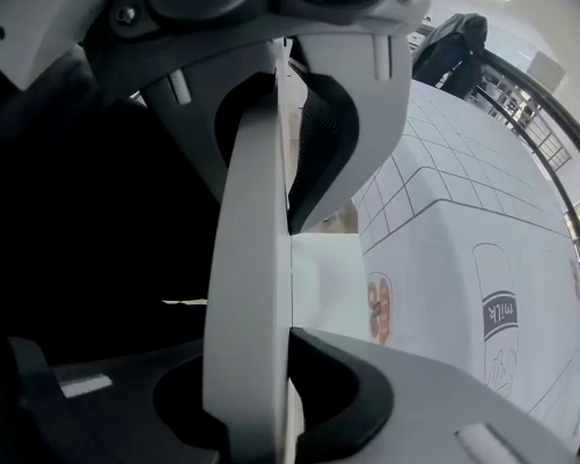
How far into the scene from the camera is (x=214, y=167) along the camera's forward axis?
7.3cm

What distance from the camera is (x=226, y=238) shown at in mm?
54

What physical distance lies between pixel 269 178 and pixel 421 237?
0.228 metres

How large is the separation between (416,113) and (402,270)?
0.293 meters

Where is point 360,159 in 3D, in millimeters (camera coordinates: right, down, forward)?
(31, -32, 71)

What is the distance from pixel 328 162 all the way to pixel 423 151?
0.238m

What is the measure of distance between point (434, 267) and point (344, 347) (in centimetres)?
18.0

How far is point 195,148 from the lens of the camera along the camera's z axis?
0.065m

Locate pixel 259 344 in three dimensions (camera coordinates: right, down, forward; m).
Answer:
(-0.008, 0.030, 0.041)

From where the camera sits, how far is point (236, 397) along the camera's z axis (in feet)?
0.109

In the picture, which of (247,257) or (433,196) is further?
(433,196)

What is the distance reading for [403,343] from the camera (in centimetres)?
21.0

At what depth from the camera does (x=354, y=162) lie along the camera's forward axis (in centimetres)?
7.2

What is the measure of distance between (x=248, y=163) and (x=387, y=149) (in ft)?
0.195

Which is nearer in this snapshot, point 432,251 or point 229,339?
point 229,339

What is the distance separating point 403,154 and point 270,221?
27.3 cm

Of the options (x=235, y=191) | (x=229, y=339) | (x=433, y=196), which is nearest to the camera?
(x=229, y=339)

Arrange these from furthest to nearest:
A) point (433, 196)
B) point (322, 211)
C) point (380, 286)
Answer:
point (380, 286) → point (433, 196) → point (322, 211)

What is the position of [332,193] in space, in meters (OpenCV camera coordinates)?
(0.022, -0.019, 0.086)

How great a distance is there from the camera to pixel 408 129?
23.7 centimetres

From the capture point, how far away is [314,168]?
3.40 inches

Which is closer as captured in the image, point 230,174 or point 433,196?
point 230,174

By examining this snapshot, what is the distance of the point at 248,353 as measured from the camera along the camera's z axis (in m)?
0.040
